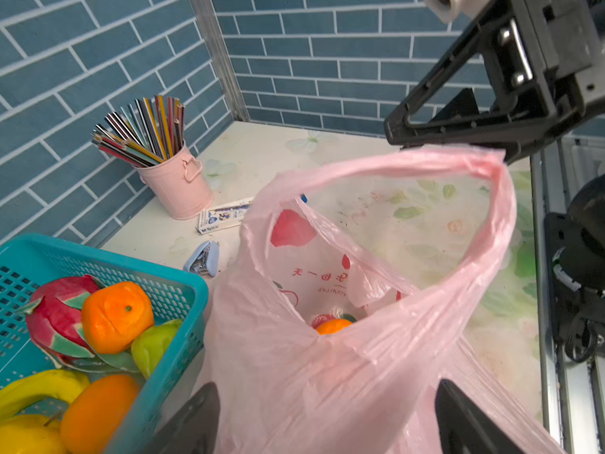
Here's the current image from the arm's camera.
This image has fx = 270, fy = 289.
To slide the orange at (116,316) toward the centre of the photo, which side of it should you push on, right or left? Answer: Left
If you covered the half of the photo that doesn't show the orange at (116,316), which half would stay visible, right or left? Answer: Left
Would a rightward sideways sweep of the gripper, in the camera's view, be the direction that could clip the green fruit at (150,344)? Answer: No
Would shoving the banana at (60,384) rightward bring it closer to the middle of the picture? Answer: Yes
